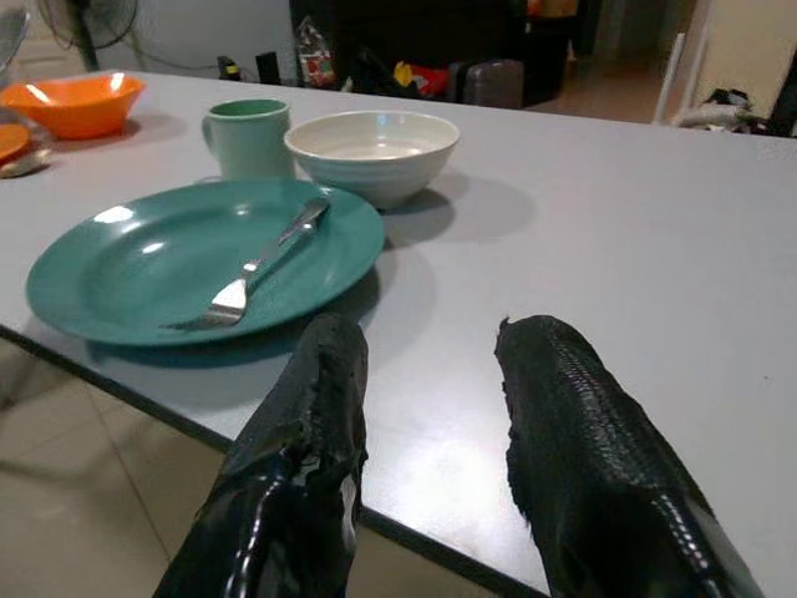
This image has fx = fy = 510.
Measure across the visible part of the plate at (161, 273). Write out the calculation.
Actual size ≈ 22.1 cm
Edges: (28, 303), (382, 224)
Size in pixels = sqrt((382 - 28)^2 + (303 - 224)^2) = 363 px
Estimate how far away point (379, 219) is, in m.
0.356
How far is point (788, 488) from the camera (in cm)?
20.8
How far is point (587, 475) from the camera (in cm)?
6.1
